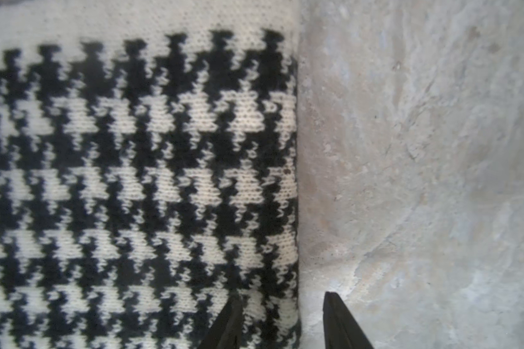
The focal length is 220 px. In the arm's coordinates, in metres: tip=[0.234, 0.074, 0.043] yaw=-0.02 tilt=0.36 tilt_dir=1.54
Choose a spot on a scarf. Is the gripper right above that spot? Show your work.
Scarf: at (135, 175)
Spot straight below the gripper: (287, 281)
Offset right in the image: about -0.073 m
Offset up in the image: about 0.049 m
Image right, in the arm's axes = (cos(yaw), sin(yaw)) = (cos(-0.02), sin(-0.02)) = (1.000, -0.020)
Image up, in the arm's axes = (-sin(yaw), cos(yaw)) = (0.020, 1.000)
Move = offset right * image right + offset up * image up = -0.073 * (1.000, -0.020) + 0.049 * (0.020, 1.000) = (-0.072, 0.050) m
Goal = tip + move = (0.234, 0.074) + (-0.072, 0.050) = (0.162, 0.124) m
Distance to move = sqrt((-0.072)^2 + 0.050^2) = 0.088 m
Lined up (within 0.02 m)? 0.088 >= 0.02, so no
